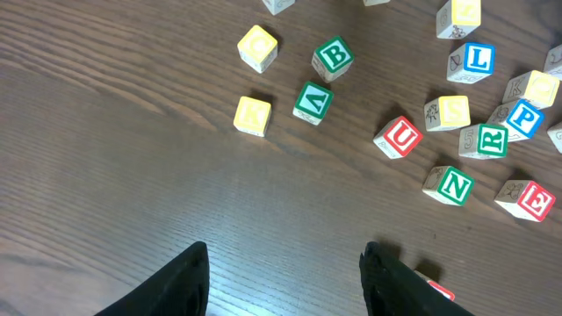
The blue-lettered block at (471, 65) sits 29.4 centimetres from the gripper's fingertips.
For the fingers to line up with the cube at (335, 57), the hand should shift 5.1 centimetres to the right.
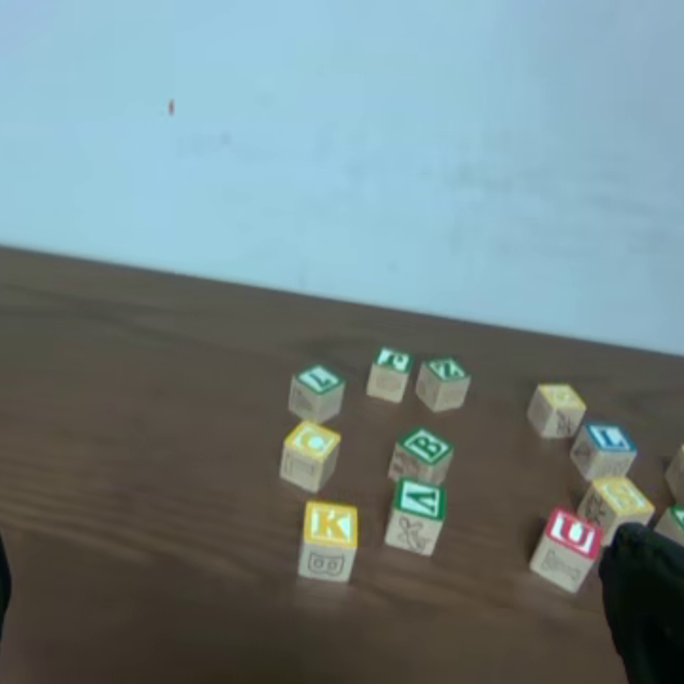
The cube at (569, 548) sits 31.7 centimetres from the gripper's fingertips.
For the fingers to line up with the block at (331, 519), the hand should shift 1.7 centimetres to the right.
